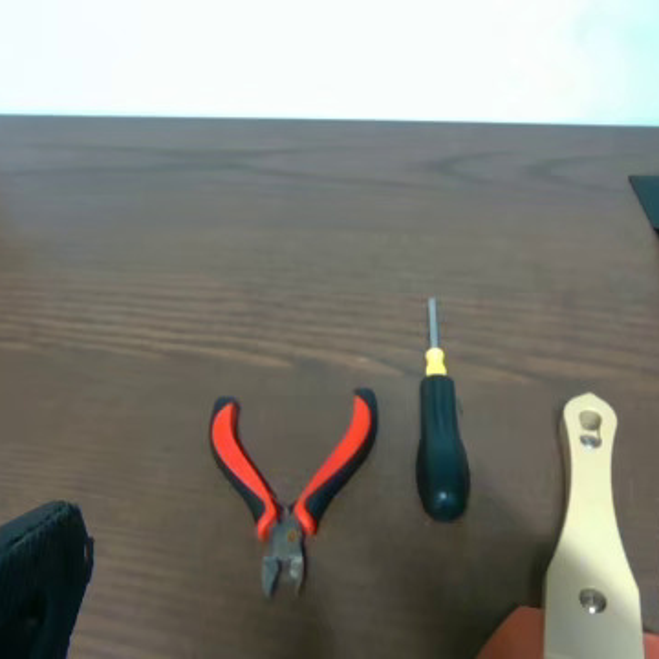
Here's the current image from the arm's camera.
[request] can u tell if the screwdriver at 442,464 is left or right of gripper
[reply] Right.
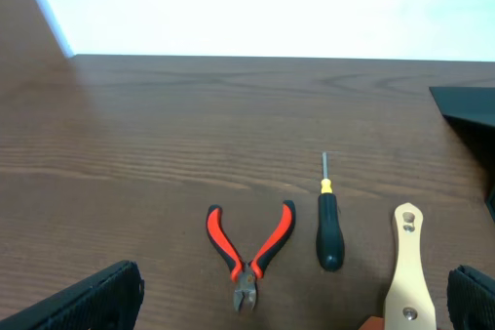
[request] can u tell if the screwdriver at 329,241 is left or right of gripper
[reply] Right.
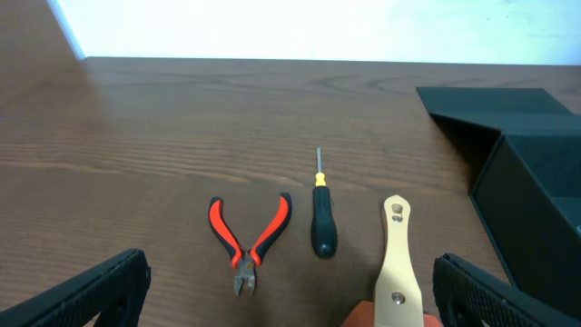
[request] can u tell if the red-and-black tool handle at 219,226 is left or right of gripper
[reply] Left.
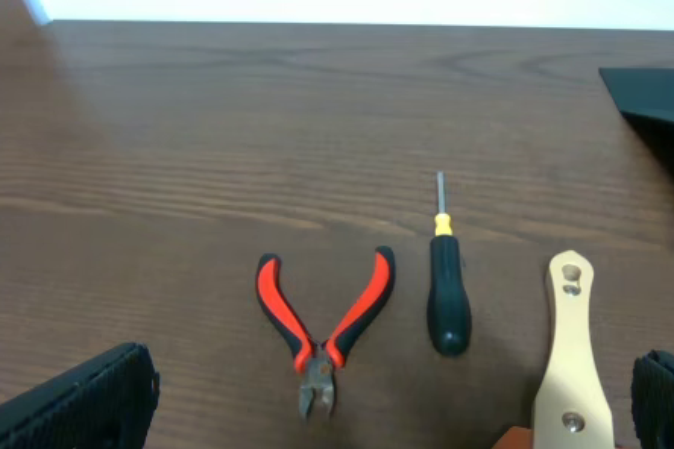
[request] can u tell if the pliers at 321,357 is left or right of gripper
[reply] Left.
